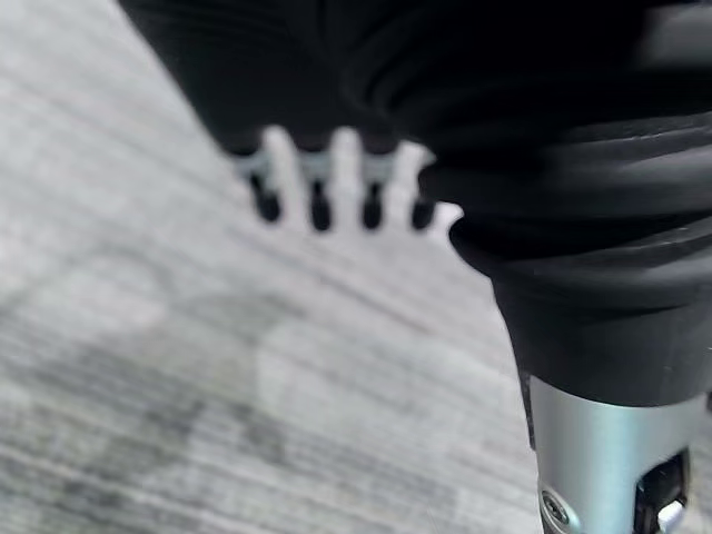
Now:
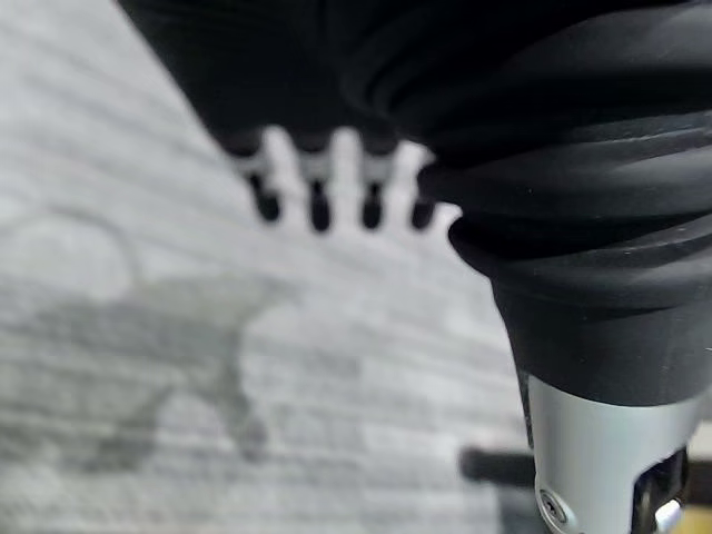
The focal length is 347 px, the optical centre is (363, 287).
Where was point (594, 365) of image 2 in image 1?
on the gripper
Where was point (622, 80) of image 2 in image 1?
on the gripper
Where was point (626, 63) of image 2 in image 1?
on the gripper
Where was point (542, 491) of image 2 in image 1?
on the gripper
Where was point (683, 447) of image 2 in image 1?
on the gripper
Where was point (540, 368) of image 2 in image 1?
on the gripper
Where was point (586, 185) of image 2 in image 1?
on the gripper
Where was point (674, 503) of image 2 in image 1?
on the gripper
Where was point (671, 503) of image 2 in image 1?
on the gripper
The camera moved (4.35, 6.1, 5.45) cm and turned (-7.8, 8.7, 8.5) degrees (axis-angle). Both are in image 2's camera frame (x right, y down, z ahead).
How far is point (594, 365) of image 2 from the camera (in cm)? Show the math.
In image 1: it moves with the camera, so can't triangulate
Depth ≈ 8.2 cm
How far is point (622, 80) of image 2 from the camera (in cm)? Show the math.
In image 1: it moves with the camera, so can't triangulate
Depth ≈ 5.1 cm
